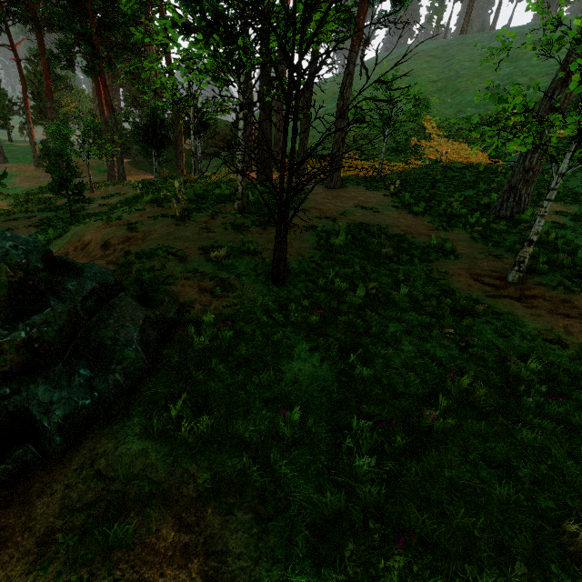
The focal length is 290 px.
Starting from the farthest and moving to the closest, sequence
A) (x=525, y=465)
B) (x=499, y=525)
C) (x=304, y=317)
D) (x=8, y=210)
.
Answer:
(x=8, y=210) → (x=304, y=317) → (x=525, y=465) → (x=499, y=525)

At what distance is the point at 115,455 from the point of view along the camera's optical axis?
9.51 feet

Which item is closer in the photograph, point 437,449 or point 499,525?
point 499,525

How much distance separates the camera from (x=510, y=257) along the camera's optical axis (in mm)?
7891

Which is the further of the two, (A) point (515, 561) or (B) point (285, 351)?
(B) point (285, 351)

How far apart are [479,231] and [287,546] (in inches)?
414

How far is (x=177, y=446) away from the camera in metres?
2.97

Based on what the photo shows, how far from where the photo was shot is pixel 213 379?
146 inches

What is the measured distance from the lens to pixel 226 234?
8180 millimetres

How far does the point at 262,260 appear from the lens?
6.86 m

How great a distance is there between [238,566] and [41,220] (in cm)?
2110

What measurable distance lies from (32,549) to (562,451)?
16.2 feet

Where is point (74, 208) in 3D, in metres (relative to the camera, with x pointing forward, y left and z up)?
(18.73, 13.96, 5.30)

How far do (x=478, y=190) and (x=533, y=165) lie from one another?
11.7 ft

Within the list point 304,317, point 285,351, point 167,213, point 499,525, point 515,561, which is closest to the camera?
point 515,561

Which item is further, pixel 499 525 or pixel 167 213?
pixel 167 213

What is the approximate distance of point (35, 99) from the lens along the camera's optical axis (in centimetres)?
4366

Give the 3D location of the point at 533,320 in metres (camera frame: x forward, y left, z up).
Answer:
(5.26, -4.38, -0.53)

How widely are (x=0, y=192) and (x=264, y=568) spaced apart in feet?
128

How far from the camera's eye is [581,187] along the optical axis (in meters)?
13.5

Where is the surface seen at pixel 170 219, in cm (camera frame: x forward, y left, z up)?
(932, 386, 229)

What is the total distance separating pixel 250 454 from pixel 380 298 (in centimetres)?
364

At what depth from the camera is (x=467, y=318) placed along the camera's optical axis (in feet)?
16.9
